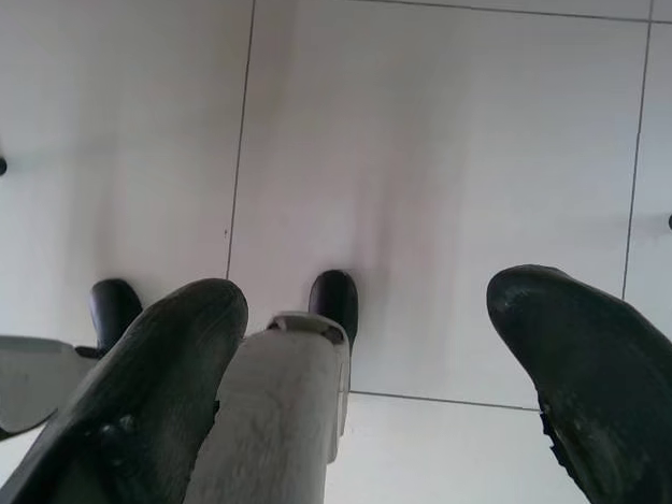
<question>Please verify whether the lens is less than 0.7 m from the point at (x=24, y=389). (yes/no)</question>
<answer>yes</answer>
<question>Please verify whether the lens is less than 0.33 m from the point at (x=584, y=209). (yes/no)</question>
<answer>no</answer>
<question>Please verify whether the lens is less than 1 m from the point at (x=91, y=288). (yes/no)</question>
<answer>yes</answer>
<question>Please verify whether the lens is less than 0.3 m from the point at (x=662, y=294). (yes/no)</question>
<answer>no</answer>
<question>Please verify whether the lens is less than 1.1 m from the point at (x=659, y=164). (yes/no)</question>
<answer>yes</answer>
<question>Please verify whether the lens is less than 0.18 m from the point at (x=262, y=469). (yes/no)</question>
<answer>yes</answer>
